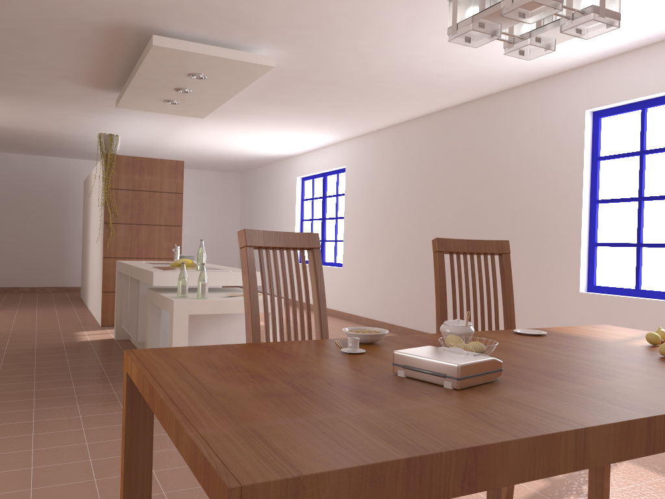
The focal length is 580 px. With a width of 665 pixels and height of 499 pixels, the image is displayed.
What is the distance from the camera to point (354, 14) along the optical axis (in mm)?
3682

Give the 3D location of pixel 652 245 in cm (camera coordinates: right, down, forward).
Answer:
(228, -3, 410)

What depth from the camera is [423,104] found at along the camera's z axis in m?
5.92

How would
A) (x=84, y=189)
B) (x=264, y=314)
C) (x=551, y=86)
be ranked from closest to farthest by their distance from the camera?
(x=264, y=314)
(x=551, y=86)
(x=84, y=189)

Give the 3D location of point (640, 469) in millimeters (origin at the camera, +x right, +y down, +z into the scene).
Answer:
(1463, 1043, 2733)

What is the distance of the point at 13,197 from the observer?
10360 mm

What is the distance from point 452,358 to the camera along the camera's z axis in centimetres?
119

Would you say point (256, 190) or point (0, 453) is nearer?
point (0, 453)

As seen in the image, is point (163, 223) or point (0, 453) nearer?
point (0, 453)

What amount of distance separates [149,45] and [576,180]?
340cm

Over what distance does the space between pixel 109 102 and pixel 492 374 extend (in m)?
6.03

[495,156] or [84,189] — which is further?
[84,189]

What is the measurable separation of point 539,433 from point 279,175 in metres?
9.64

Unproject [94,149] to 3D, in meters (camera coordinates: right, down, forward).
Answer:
(-3.94, -1.66, 9.54)

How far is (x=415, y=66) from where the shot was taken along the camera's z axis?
4.70 m

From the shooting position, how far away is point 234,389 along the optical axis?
3.59 feet

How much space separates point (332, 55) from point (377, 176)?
2936 mm

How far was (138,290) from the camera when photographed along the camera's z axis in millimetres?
4908

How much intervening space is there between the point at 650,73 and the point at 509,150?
1393 millimetres

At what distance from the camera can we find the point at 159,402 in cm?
103

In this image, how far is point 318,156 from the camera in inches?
349

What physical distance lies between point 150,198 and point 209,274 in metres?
3.11

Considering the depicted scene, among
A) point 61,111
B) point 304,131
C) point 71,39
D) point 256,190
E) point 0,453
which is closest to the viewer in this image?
point 0,453
